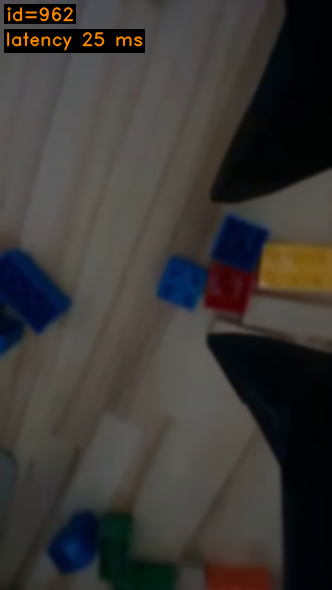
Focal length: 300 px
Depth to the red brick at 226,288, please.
Around 22.4 cm.
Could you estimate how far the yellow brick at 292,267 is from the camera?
Around 21.6 cm.
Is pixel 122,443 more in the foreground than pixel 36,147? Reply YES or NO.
NO.
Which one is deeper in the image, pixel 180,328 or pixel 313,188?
Pixel 180,328.
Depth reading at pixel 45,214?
Around 24.6 cm.
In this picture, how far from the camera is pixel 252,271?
Around 22.0 cm.
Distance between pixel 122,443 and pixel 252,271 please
Around 20.9 cm.
